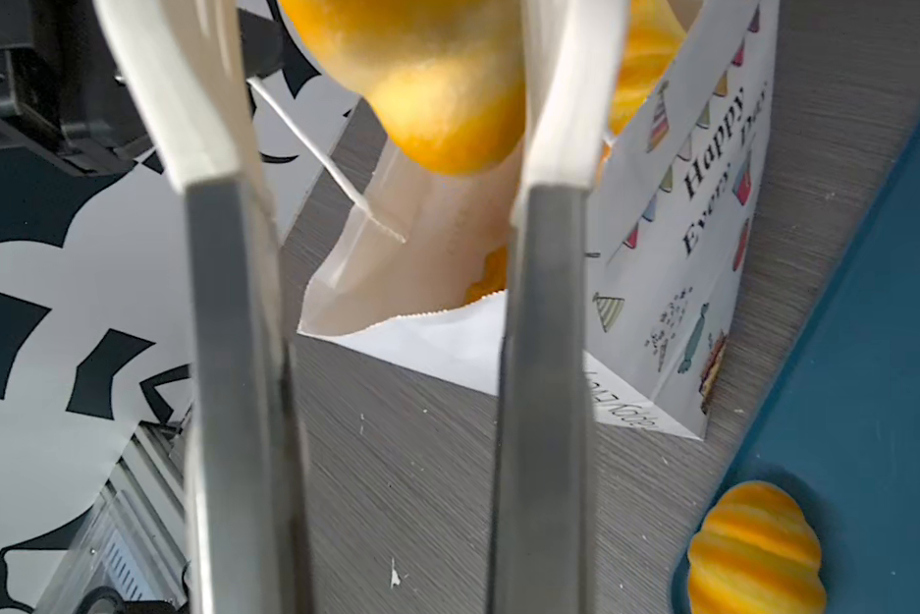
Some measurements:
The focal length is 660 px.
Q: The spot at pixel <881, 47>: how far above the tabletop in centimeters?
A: roughly 0 cm
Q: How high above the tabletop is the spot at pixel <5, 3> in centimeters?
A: roughly 41 cm
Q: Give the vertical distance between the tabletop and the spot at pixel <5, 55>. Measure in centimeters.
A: roughly 41 cm
